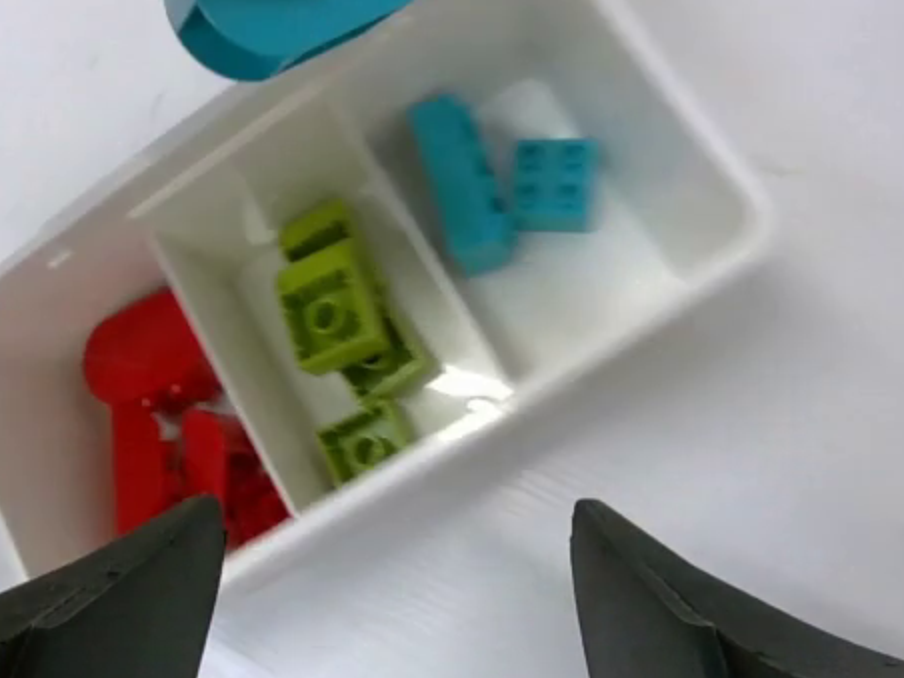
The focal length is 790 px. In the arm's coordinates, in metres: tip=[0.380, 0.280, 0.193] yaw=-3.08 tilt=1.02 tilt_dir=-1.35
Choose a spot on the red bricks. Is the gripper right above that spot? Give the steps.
Red bricks: pixel (155, 413)
Going straight down, the gripper lands at: (519, 516)
Error right in the picture: about -0.149 m
Error up in the picture: about 0.042 m
Picture right, in the arm's axes = (cos(yaw), sin(yaw)) = (cos(-3.08), sin(-3.08)) = (-0.998, -0.062)
Picture up, in the arm's axes = (-sin(yaw), cos(yaw)) = (0.062, -0.998)
Move = error right * picture right + error up * picture up = -0.149 * (-0.998, -0.062) + 0.042 * (0.062, -0.998) = (0.151, -0.033) m
Target = tip + move = (0.380, 0.280) + (0.151, -0.033) = (0.531, 0.247) m
Distance to move = sqrt(0.151^2 + (-0.033)^2) = 0.155 m
Lined up (within 0.02 m)? 0.155 >= 0.02, so no
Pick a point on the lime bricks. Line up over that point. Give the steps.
Lime bricks: pixel (335, 313)
Going straight down, the gripper lands at: (519, 516)
Error right in the picture: about -0.063 m
Error up in the picture: about 0.076 m
Picture right, in the arm's axes = (cos(yaw), sin(yaw)) = (cos(-3.08), sin(-3.08)) = (-0.998, -0.062)
Picture up, in the arm's axes = (-sin(yaw), cos(yaw)) = (0.062, -0.998)
Move = error right * picture right + error up * picture up = -0.063 * (-0.998, -0.062) + 0.076 * (0.062, -0.998) = (0.068, -0.072) m
Target = tip + move = (0.380, 0.280) + (0.068, -0.072) = (0.448, 0.208) m
Distance to move = sqrt(0.068^2 + (-0.072)^2) = 0.099 m
Lined up to begin with (within 0.02 m)? 0.099 >= 0.02, so no
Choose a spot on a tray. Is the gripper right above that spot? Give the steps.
Tray: pixel (617, 333)
Going straight down, the gripper lands at: (519, 516)
Error right in the picture: about 0.041 m
Error up in the picture: about 0.053 m
Picture right, in the arm's axes = (cos(yaw), sin(yaw)) = (cos(-3.08), sin(-3.08)) = (-0.998, -0.062)
Picture up, in the arm's axes = (-sin(yaw), cos(yaw)) = (0.062, -0.998)
Move = error right * picture right + error up * picture up = 0.041 * (-0.998, -0.062) + 0.053 * (0.062, -0.998) = (-0.038, -0.055) m
Target = tip + move = (0.380, 0.280) + (-0.038, -0.055) = (0.342, 0.225) m
Distance to move = sqrt((-0.038)^2 + (-0.055)^2) = 0.067 m
Lined up (within 0.02 m)? 0.067 >= 0.02, so no
